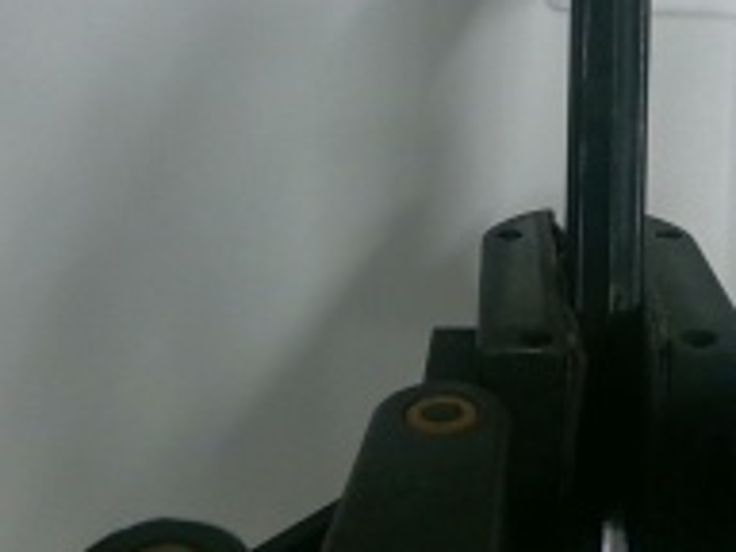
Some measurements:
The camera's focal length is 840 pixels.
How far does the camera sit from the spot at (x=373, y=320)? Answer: 15 centimeters
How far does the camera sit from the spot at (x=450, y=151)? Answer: 15 centimeters
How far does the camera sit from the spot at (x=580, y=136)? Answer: 8 centimeters
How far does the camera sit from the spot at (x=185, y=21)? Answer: 15 centimeters
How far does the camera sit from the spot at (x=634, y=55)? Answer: 8 centimeters
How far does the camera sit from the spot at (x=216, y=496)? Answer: 16 centimeters
